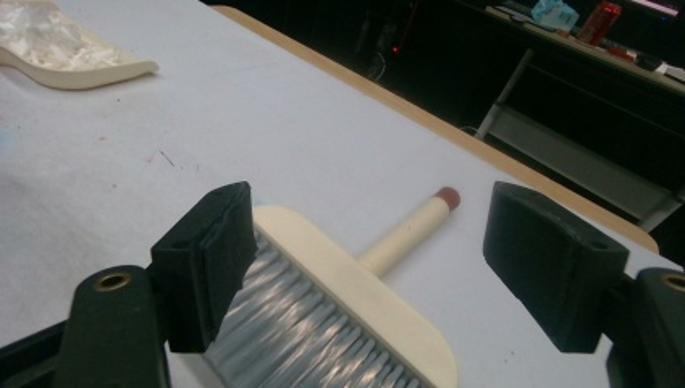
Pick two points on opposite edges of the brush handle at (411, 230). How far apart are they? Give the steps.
Real span ≈ 2.0 cm
Endpoints: (402, 220), (420, 241)
Span in the image = √((420 − 402)² + (241 − 220)²) = 28 px
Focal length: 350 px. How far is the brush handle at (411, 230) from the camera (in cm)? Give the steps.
Distance from the camera = focal length × real span ÷ span in the image = 350 × 2.0 ÷ 28 = 25.0 cm
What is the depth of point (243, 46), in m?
0.499
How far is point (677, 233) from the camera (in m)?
1.374
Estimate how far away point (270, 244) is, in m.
0.220
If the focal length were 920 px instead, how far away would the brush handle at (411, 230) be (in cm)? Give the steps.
Distance from the camera = focal length × real span ÷ span in the image = 920 × 2.0 ÷ 28 = 65.7 cm
